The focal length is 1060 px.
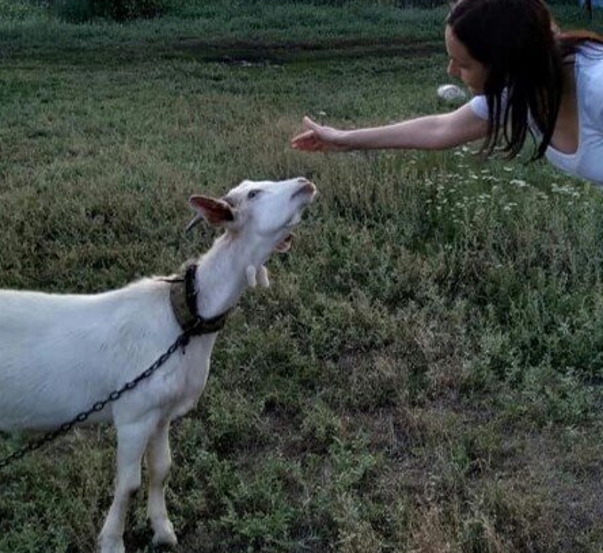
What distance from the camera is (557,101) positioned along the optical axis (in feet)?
9.31

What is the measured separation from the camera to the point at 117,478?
387cm

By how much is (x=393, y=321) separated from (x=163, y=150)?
4.32 m

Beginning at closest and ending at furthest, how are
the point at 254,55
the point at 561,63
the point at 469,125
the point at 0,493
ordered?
the point at 561,63 → the point at 469,125 → the point at 0,493 → the point at 254,55

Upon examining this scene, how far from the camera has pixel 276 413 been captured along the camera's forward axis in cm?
503

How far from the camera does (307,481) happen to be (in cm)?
436

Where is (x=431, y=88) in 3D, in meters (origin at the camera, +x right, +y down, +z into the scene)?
(1.58, -2.28, 12.74)

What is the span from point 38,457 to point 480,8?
2.92 m

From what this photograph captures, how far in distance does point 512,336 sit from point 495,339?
17cm

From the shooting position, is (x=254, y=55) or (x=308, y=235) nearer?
(x=308, y=235)

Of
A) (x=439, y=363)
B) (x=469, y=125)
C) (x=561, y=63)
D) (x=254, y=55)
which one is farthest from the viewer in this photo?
(x=254, y=55)

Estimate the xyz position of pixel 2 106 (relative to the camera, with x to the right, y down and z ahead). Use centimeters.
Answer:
(-341, -194, 1212)

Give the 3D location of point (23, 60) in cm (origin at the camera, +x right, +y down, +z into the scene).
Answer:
(-433, -337, 1654)

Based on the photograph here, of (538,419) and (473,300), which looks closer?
(538,419)

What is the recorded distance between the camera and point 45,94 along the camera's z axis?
12867mm

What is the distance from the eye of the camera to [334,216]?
7.21m

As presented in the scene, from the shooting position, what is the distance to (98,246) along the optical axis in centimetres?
691

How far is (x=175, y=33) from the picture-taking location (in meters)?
19.4

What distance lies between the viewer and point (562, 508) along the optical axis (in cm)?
406

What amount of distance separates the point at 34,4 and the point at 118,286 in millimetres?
20147

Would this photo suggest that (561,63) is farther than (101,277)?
No

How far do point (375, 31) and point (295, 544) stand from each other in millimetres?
16633

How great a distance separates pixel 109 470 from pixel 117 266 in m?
2.32
